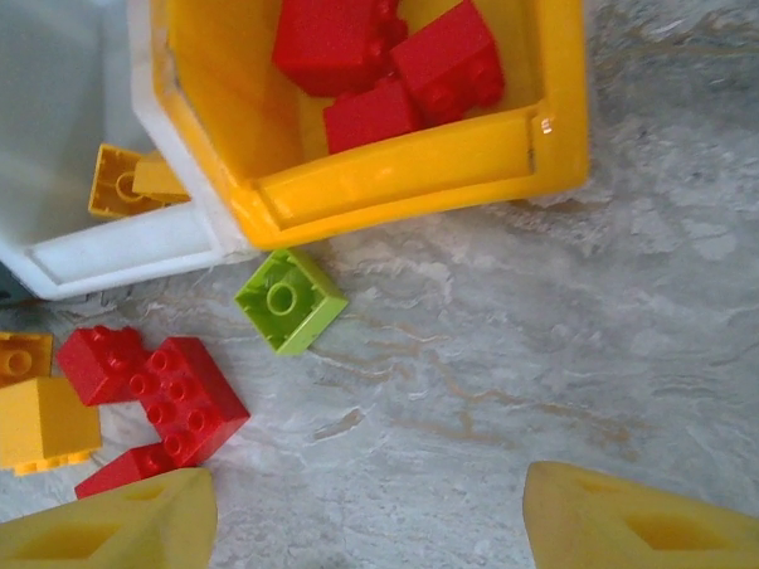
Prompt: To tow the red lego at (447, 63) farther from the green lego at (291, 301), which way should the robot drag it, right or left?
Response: Right

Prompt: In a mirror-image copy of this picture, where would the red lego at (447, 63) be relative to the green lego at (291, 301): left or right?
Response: Left

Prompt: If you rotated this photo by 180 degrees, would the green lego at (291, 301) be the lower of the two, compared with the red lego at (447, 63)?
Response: No

